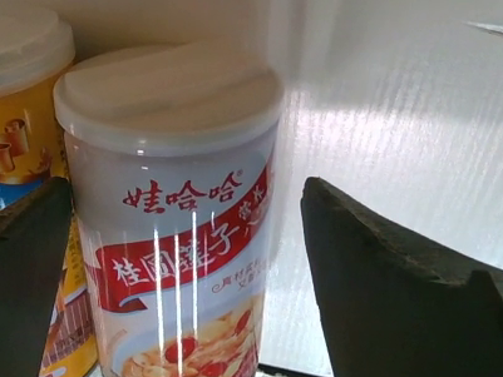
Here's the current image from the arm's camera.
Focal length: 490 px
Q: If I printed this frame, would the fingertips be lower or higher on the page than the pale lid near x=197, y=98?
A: lower
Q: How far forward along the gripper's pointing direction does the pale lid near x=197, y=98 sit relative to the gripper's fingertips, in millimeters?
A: 6
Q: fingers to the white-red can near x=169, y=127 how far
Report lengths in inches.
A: 1.4
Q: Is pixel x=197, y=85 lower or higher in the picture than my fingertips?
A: higher
